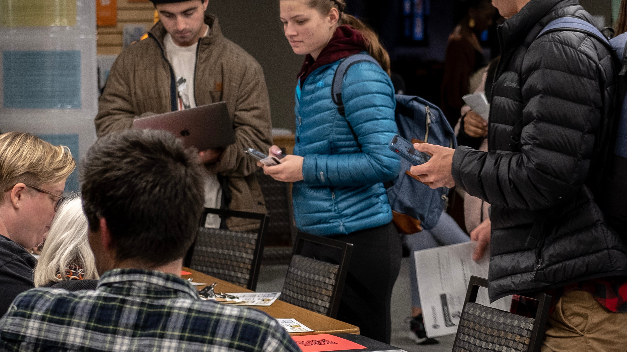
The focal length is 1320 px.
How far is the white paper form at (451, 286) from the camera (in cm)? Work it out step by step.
Edge pixels: (422, 311), (511, 297)
Physical size ≈ 28.1 cm
Size in pixels = √((511 - 422)² + (311 - 297)²) = 90 px
Depth = focal length · physical size / size in pixels = 1320 · 28.1 / 90 = 412.1 cm
